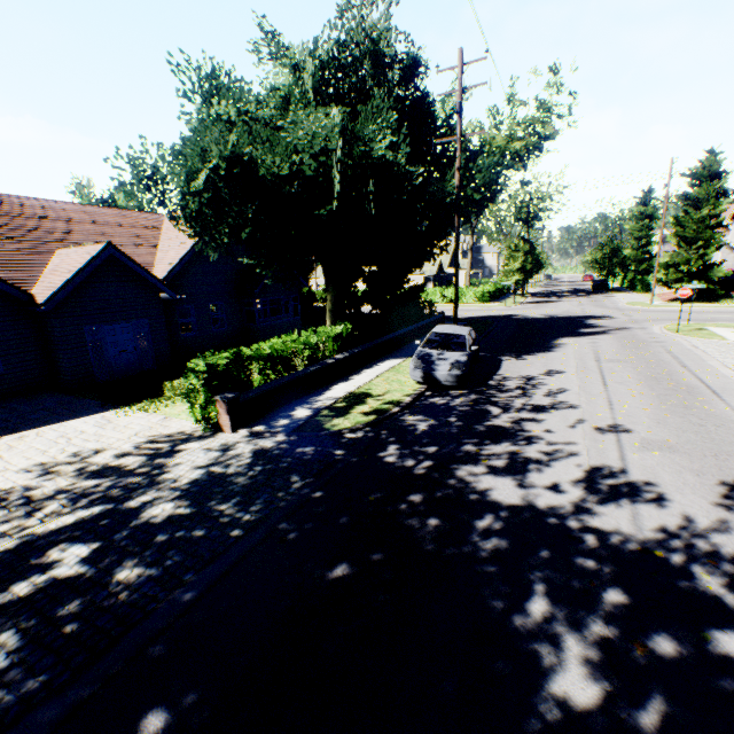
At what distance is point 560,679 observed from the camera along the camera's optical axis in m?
3.46

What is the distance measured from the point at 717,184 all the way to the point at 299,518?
4191 centimetres

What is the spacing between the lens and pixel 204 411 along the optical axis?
926 cm

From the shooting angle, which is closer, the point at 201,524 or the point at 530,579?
the point at 530,579

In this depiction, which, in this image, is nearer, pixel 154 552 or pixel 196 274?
pixel 154 552

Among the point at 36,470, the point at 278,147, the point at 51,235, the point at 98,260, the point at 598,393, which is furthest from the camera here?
the point at 51,235

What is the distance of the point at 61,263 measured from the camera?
47.0 ft

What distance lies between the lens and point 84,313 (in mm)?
13977

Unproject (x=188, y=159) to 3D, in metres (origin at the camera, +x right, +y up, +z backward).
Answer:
(-6.63, 7.70, -13.65)

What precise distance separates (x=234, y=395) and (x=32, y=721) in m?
6.43

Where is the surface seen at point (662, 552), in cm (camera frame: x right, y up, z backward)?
(396, -248, -492)

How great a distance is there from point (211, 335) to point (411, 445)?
16093 mm

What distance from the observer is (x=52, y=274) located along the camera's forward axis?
45.4ft

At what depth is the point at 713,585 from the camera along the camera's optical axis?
4.39 meters

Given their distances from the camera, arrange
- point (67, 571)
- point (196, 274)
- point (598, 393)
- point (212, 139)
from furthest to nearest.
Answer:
point (196, 274), point (212, 139), point (598, 393), point (67, 571)

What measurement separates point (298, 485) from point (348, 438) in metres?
2.12

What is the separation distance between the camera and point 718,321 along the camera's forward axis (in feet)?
74.5

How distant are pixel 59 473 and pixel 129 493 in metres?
2.25

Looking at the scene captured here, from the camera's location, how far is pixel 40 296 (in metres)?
12.8

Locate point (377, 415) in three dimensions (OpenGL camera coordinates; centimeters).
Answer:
(29, -130, -978)

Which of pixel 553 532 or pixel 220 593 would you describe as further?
pixel 553 532

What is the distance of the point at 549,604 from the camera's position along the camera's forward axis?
13.8 ft

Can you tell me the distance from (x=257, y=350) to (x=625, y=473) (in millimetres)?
9264
